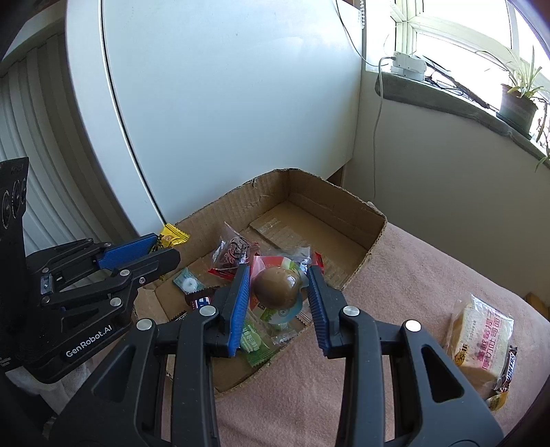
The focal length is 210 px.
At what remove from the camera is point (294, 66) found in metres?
0.307

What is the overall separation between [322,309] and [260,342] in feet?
0.429

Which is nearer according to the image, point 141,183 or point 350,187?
point 141,183

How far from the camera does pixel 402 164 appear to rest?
21.54 inches

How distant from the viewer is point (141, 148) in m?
0.195

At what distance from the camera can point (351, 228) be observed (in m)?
0.264

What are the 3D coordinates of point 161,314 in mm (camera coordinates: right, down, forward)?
(-128, 108, 194)

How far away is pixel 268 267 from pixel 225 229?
141 mm

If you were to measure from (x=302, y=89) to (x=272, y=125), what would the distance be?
0.106 metres

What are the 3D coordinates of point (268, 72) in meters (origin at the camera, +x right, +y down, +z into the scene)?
(-0.011, -0.227, 0.276)

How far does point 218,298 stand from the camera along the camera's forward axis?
0.088 metres

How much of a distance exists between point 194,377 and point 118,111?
0.767 feet

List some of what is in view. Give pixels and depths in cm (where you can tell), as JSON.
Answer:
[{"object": "cardboard box", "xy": [347, 203], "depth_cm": 25.2}, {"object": "bread pack", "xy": [483, 343]}, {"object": "packaged braised egg", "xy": [277, 287], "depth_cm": 10.9}]

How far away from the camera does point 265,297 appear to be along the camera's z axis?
0.111 m

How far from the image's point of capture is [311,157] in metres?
0.488

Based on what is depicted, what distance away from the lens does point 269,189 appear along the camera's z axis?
0.303m

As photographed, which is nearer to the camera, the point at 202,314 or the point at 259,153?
the point at 202,314

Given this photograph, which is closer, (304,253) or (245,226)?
(304,253)
